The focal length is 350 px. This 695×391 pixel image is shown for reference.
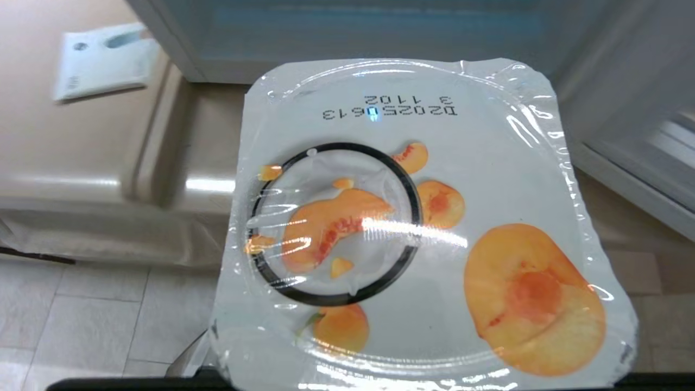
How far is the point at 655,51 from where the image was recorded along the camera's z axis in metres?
0.19

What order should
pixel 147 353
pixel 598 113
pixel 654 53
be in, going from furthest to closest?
pixel 147 353 > pixel 598 113 > pixel 654 53

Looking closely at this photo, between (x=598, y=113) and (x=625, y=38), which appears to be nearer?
(x=625, y=38)

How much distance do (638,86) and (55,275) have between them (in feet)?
5.36

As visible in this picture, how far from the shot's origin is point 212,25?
13.56 inches

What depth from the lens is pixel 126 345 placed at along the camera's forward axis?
3.809 ft

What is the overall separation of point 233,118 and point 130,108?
0.389 feet

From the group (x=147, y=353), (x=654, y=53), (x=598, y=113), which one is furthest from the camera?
(x=147, y=353)

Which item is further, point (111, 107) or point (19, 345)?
point (19, 345)

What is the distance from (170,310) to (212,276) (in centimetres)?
17.5

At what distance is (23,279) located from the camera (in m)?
1.25

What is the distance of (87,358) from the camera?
1160mm

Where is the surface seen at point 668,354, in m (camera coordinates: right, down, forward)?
(0.950, 0.474, 1.053)

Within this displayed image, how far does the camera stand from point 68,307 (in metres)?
1.21

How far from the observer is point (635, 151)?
0.867ft

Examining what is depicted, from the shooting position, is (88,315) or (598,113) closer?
(598,113)

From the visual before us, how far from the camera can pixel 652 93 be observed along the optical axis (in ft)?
0.72

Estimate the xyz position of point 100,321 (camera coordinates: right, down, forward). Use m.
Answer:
(-0.836, 0.422, 1.189)

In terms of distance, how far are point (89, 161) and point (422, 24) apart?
14.33 inches

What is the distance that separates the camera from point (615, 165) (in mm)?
279

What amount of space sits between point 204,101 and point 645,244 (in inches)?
17.63

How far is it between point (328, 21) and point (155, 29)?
15.2 cm

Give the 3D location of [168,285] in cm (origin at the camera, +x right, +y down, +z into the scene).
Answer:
(-61.3, 30.4, 120.3)
